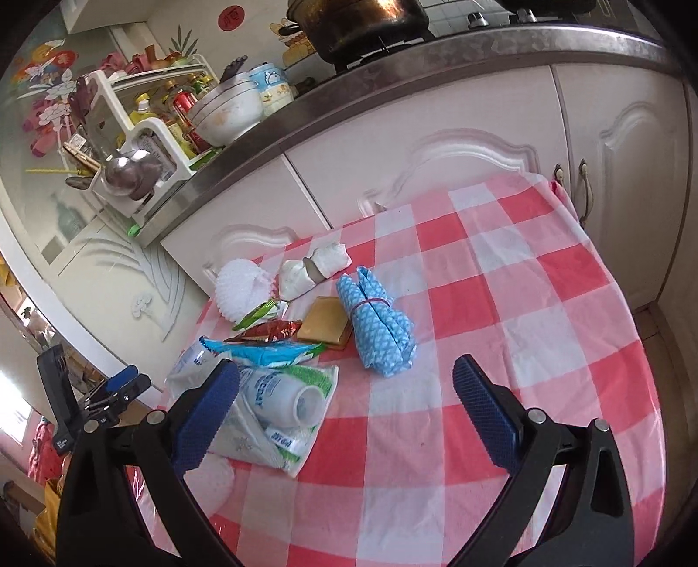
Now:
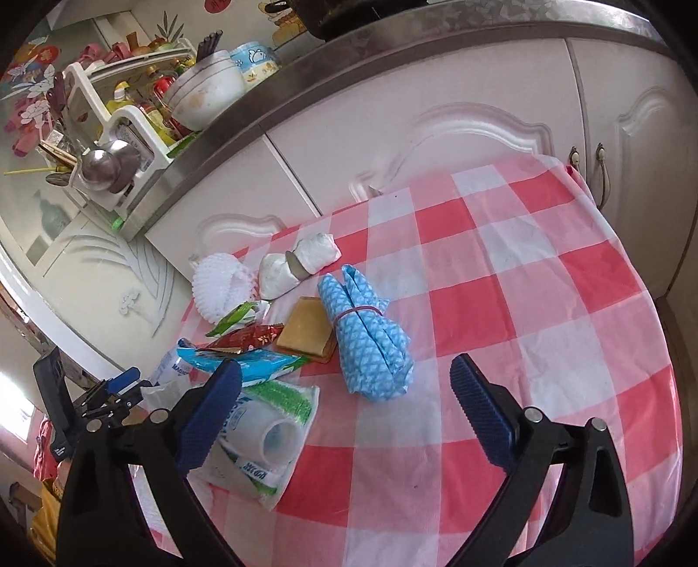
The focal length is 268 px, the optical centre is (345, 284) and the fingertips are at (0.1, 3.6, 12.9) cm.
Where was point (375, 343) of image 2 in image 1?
[386, 326]
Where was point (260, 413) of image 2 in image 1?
[290, 384]
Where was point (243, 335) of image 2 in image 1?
[269, 326]
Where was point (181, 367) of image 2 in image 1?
[201, 360]
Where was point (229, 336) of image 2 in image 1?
[255, 328]
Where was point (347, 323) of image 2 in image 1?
[362, 311]
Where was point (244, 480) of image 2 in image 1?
[270, 450]
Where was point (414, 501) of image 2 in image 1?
[421, 457]
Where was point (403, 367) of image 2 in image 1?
[408, 346]
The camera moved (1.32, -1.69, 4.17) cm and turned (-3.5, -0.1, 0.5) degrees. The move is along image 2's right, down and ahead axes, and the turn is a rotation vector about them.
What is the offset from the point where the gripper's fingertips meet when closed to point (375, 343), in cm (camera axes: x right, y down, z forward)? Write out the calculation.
Match in image 1: (386, 326)
Lens distortion: small
Without the rotation = (386, 326) rotated by (3.5, 0.1, -0.5) degrees = (386, 309)
Shift in y = 309 − 343 = -34 px
Pixels from centre = 309 − 284 = 25 px
Depth = (focal length × move down − pixels from centre × move ahead) ÷ shift = (268 × (-1.69) − 25 × 4.17) ÷ (-34) = (-452.92 − 104.25) ÷ (-34) = -557.17 ÷ (-34) = 16.4 cm
Right of the camera = (x − centre x) × depth ÷ focal length = (375 − 345) × 16.4 ÷ 268 = 1.8 cm
Down from the camera = (y − centre y) × depth ÷ focal length = (343 − 284) × 16.4 ÷ 268 = 3.6 cm
From the fingertips = (right, down, depth) − fingertips = (1.8, 3.6, 16.4) − (0.1, 3.6, 12.9) = (1.7, 0.0, 3.5) cm
If I closed now, would that point be between the fingertips? no
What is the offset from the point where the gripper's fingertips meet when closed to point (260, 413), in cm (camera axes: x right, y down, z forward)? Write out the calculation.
Match in image 1: (290, 384)
Lens distortion: too large to triangulate
Depth ≈ 13.2 cm
Right of the camera ≈ -4.8 cm
Down from the camera ≈ 7.2 cm
From the fingertips = (right, down, depth) − fingertips = (-4.8, 7.2, 13.2) − (0.1, 3.6, 12.9) = (-4.9, 3.6, 0.3) cm
If I closed now, would that point be between the fingertips? no
